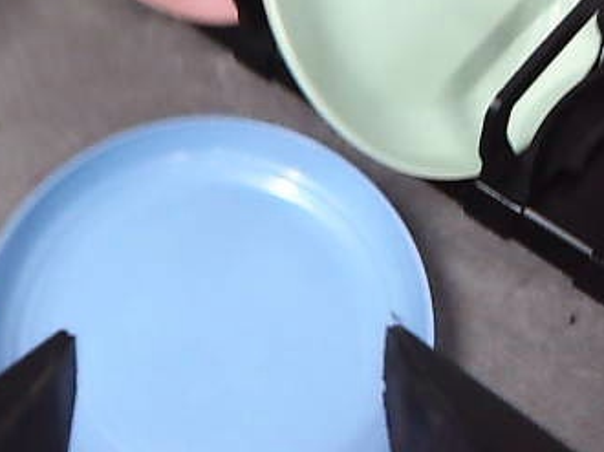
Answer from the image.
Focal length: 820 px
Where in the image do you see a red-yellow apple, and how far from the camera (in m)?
I don't see any red-yellow apple in this image.

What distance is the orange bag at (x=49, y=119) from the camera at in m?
I can't see the orange bag here.

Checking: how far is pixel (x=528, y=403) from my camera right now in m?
0.360 m

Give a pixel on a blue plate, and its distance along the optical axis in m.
(x=202, y=335), 0.372 m

